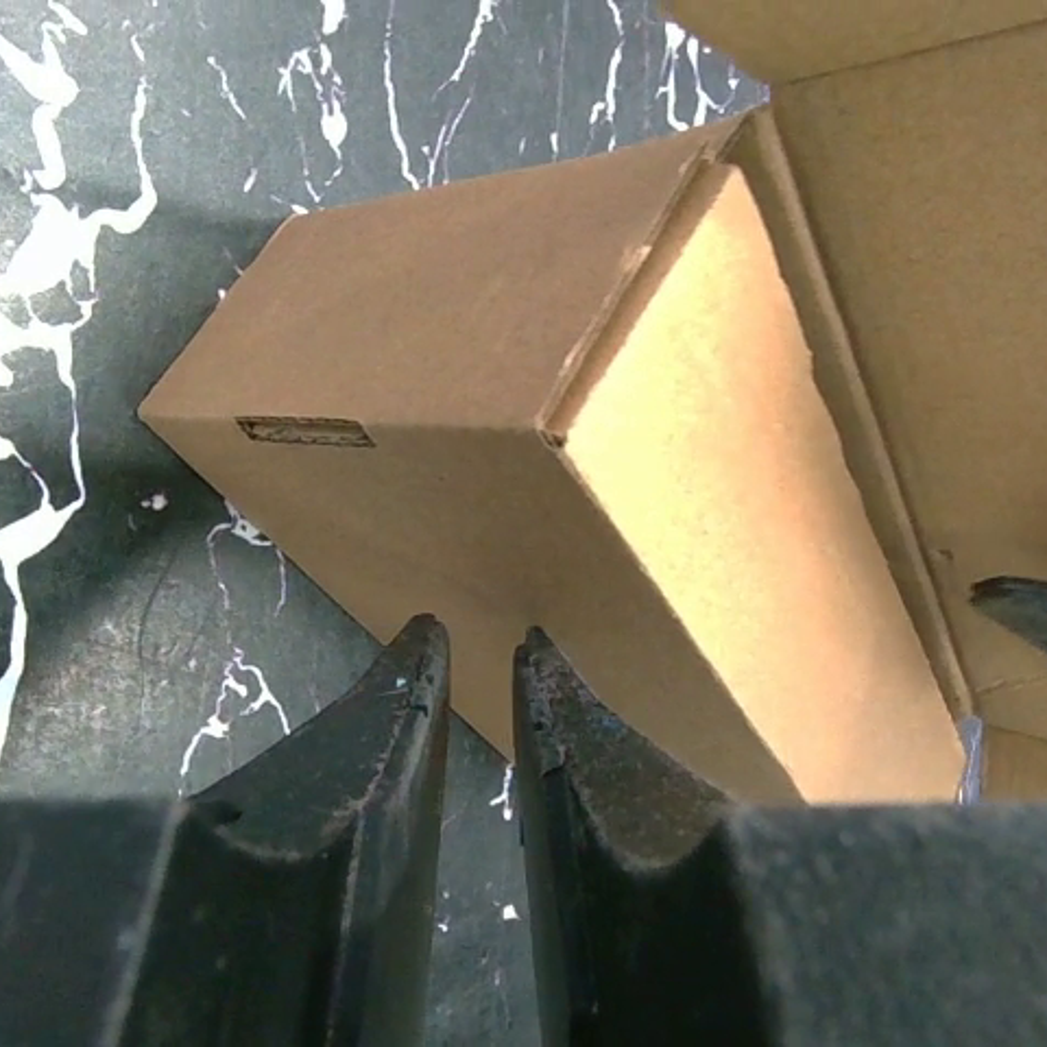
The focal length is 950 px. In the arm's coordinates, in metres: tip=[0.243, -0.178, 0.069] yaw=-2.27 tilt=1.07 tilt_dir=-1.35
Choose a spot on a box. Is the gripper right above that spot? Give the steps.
Box: at (755, 376)
Going straight down, the gripper lands at: (270, 601)
Error right in the picture ~ 0.014 m
Error up in the picture ~ 0.041 m
Picture right, in the arm's axes = (cos(yaw), sin(yaw)) = (cos(-2.27), sin(-2.27)) = (-0.644, -0.765)
Picture up, in the arm's axes = (-sin(yaw), cos(yaw)) = (0.765, -0.644)
Move = error right * picture right + error up * picture up = 0.014 * (-0.644, -0.765) + 0.041 * (0.765, -0.644) = (0.022, -0.037) m
Goal = tip + move = (0.243, -0.178) + (0.022, -0.037) = (0.265, -0.215) m
Distance to move = sqrt(0.022**2 + (-0.037)**2) = 0.043 m
Lined up (within 0.02 m)? 0.043 >= 0.02, so no
